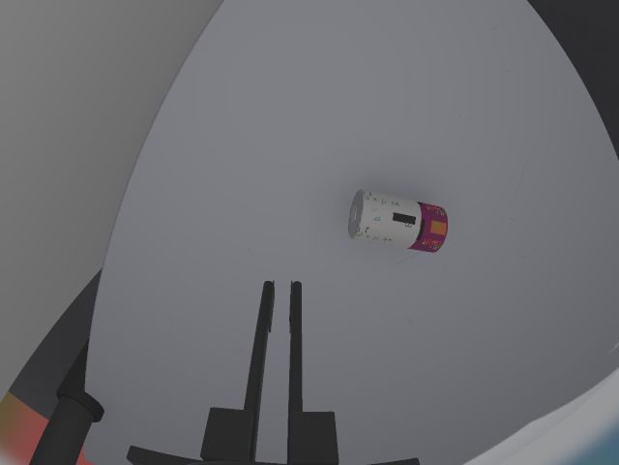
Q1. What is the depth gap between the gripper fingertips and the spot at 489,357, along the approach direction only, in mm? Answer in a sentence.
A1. In the gripper's forward direction, the gap from the tips to the spot at 489,357 measures 58 millimeters.

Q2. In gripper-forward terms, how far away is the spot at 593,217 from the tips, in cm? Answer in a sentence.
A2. Moving straight along its axis, the tool tip reaches the level of the spot at 593,217 after 6 centimeters.

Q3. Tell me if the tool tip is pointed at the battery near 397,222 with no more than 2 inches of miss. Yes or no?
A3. no

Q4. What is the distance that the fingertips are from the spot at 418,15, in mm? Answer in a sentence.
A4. Measured from the fingertips, the spot at 418,15 is 192 millimeters away.

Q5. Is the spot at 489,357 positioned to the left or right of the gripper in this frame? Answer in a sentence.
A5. In this image, the spot at 489,357 sits on the gripper's right.

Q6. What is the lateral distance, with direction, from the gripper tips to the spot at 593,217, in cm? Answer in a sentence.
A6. For the fingers to line up with the spot at 593,217, the hand should shift 32 centimeters to the right.

